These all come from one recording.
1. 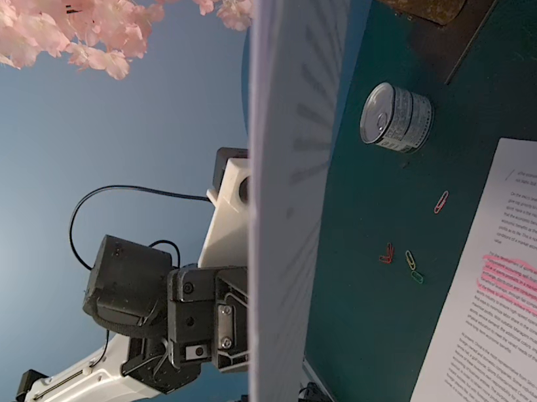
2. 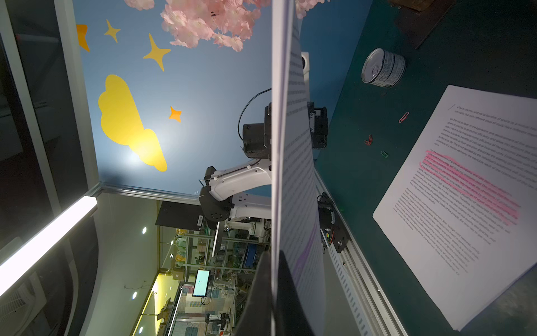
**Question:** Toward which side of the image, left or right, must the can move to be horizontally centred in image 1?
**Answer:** Left.

